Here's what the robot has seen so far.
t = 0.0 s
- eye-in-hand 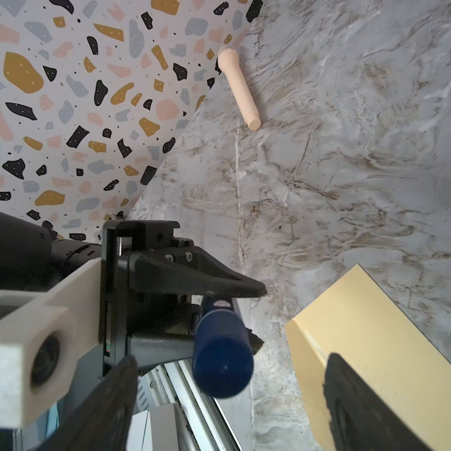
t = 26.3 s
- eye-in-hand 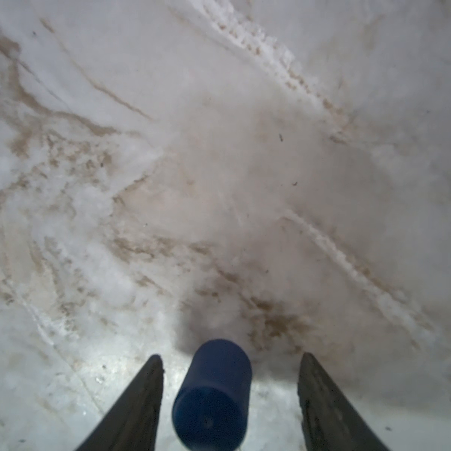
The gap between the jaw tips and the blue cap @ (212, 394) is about sixteen millimetres.
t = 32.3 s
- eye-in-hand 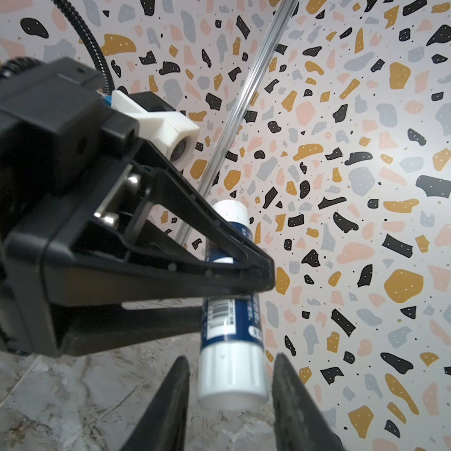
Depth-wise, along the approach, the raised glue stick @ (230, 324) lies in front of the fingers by seven millimetres.
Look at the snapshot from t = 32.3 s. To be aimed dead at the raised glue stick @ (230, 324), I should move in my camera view up.
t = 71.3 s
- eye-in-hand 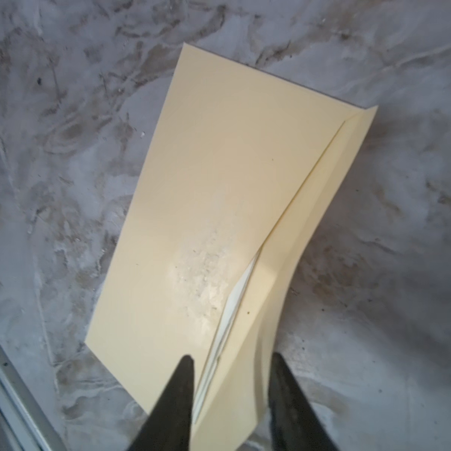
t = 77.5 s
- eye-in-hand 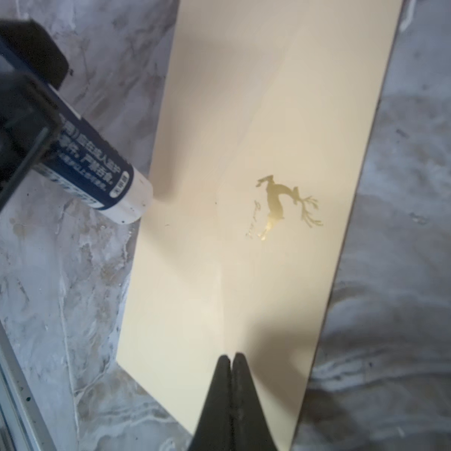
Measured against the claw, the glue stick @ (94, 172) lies left.
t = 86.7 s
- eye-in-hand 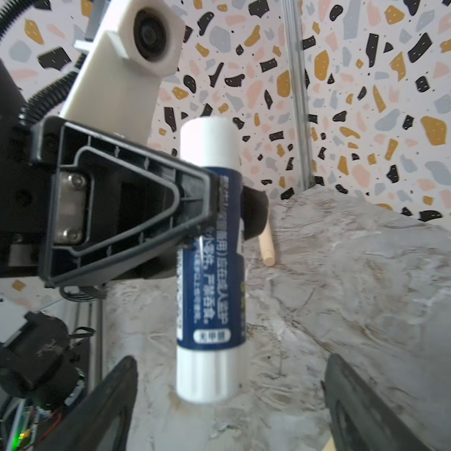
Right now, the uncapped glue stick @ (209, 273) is thirty-seven millimetres from the gripper tips.
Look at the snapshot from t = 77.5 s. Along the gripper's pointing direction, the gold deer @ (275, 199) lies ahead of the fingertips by thirty-six millimetres.
